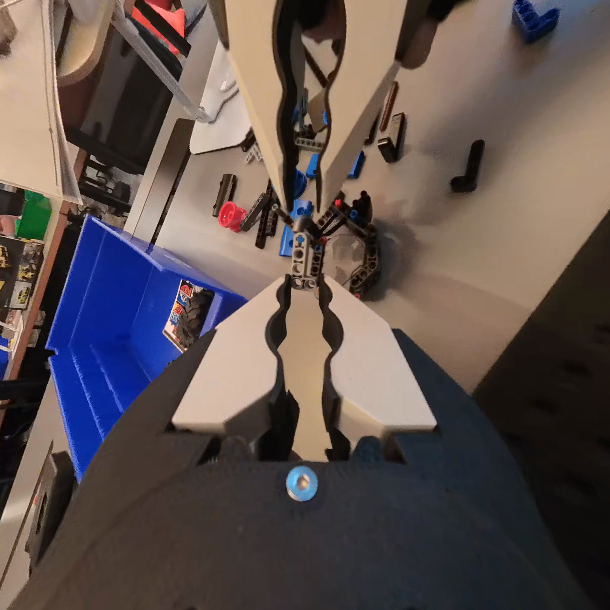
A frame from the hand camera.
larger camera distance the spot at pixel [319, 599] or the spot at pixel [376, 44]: The spot at pixel [376, 44]
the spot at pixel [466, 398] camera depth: 7 cm
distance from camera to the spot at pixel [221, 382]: 7 cm
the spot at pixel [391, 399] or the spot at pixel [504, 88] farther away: The spot at pixel [504, 88]
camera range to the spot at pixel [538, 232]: 15 cm
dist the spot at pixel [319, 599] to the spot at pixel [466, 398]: 6 cm
